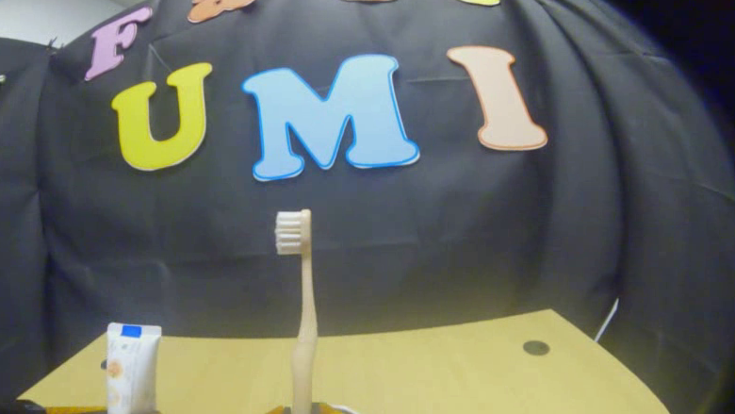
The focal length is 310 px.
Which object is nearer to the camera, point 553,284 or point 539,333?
point 539,333

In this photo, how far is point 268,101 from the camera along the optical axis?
63.0 centimetres

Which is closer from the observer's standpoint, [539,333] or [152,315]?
[539,333]

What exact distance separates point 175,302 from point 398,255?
54.8 cm

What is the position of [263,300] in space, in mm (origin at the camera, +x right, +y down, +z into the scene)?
(-227, 231, 610)

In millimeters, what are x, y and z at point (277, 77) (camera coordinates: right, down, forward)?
(-183, -352, 631)

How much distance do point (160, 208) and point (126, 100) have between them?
392 millimetres

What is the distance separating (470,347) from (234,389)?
41.6cm

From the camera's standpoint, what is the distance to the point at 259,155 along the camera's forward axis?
62.5 cm

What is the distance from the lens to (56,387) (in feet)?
0.711

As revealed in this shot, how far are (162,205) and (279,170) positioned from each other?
0.306 meters

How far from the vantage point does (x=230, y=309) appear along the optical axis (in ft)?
1.988

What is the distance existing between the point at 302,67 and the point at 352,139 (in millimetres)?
238

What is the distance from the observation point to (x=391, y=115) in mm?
628

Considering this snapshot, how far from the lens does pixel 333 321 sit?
1.987ft

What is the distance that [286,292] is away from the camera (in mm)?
611

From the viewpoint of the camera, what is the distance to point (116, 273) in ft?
1.915

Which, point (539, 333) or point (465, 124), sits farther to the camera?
point (465, 124)

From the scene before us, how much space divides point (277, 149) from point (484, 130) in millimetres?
448

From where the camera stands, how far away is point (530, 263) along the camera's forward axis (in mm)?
610

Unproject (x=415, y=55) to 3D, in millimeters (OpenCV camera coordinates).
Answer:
(134, -411, 631)
